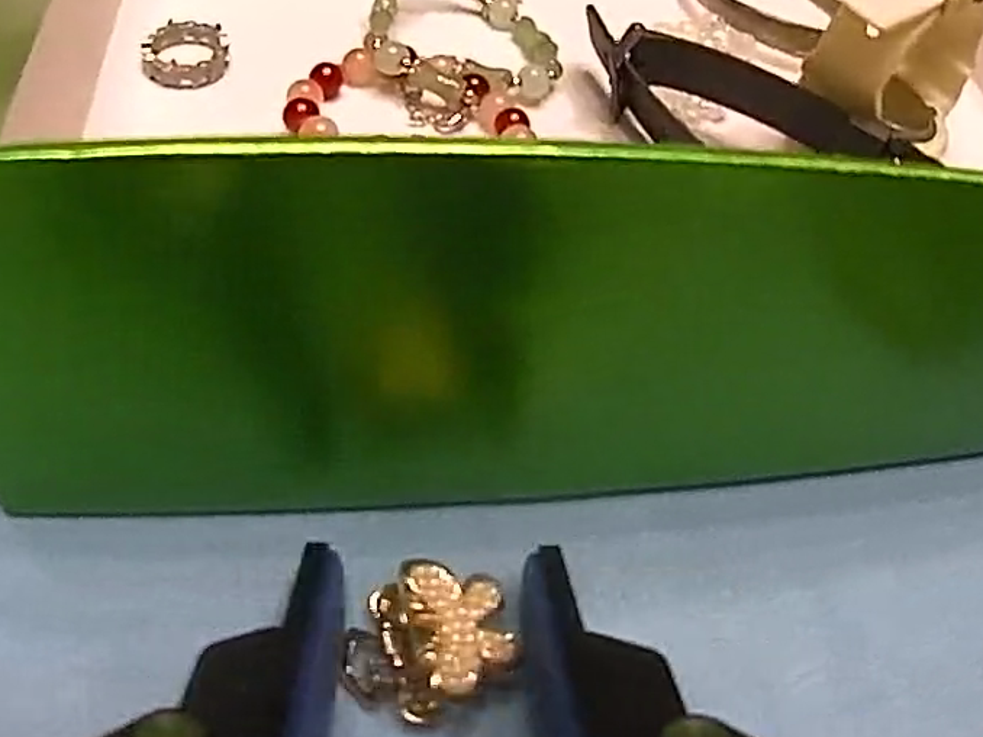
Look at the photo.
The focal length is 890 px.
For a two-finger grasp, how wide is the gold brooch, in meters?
0.021 m
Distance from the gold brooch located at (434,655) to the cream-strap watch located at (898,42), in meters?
0.153 m
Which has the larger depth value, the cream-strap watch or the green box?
The cream-strap watch
